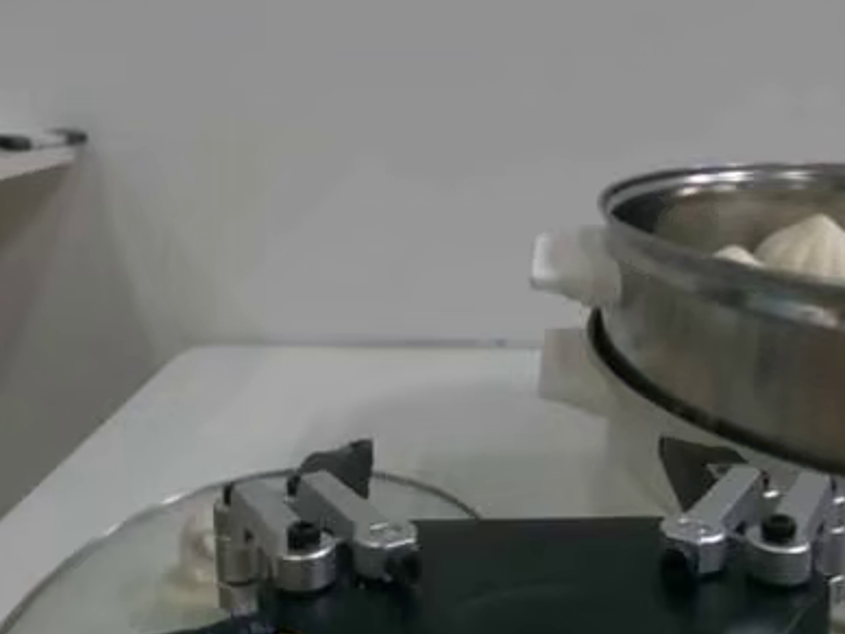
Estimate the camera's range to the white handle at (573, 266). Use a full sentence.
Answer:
The white handle at (573, 266) is at a depth of 35.1 cm.
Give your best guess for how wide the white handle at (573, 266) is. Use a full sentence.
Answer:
The span of the white handle at (573, 266) from edge to edge is 4.3 cm.
